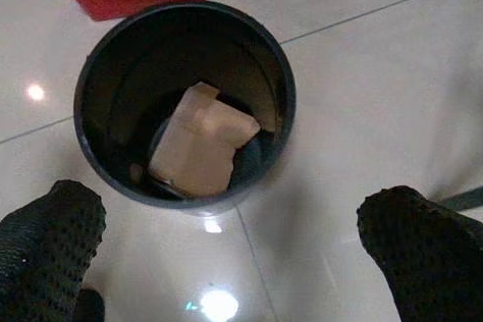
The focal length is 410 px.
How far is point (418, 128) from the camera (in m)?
0.66
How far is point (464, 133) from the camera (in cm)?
66.0
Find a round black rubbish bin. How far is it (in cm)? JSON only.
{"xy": [127, 76], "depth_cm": 55.9}
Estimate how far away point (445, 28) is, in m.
0.69
